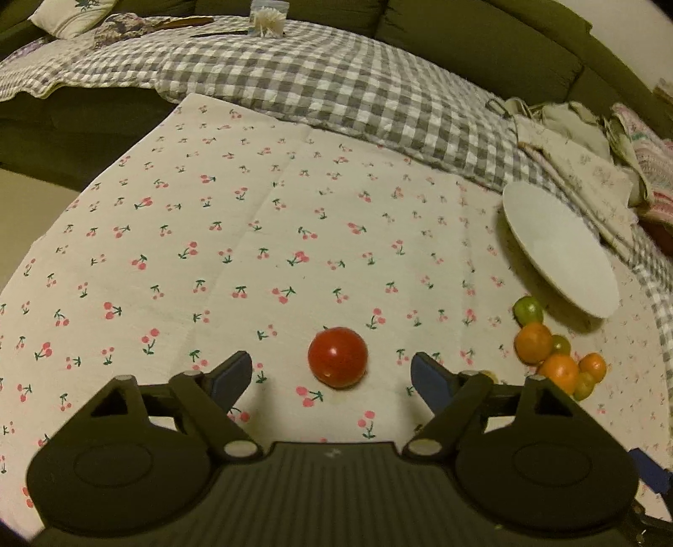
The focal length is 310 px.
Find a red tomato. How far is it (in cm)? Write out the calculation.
Location: (337, 357)
Endpoints: (307, 358), (368, 358)
Size in the image = 368 − 307 = 61 px
True size ≈ 3.7 cm
Distance from the camera = focal length × true size / size in the image = 310 × 3.7 / 61 = 18.8 cm
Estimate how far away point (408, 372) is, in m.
0.21
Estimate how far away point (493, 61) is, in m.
0.60
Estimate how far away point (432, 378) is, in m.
0.12
